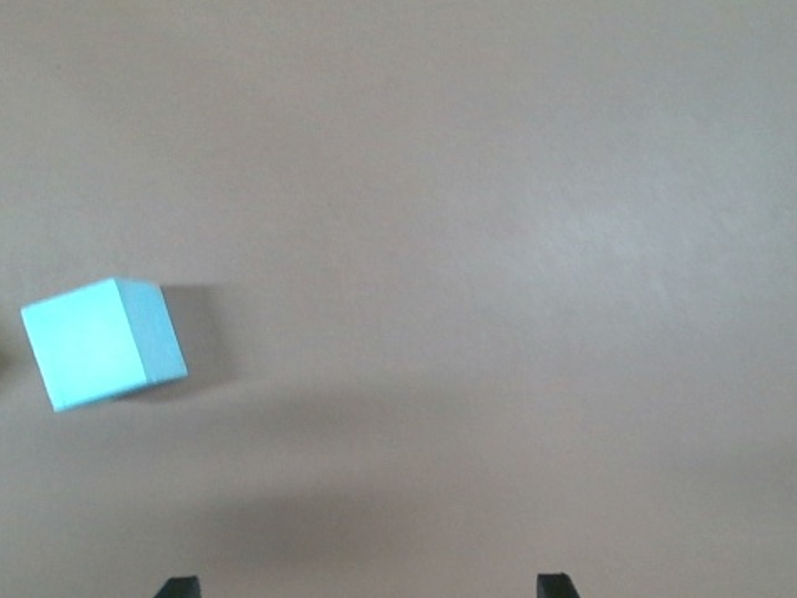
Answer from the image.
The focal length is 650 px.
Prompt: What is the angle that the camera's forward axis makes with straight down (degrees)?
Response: 5°

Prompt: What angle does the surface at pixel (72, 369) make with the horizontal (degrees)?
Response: 2°

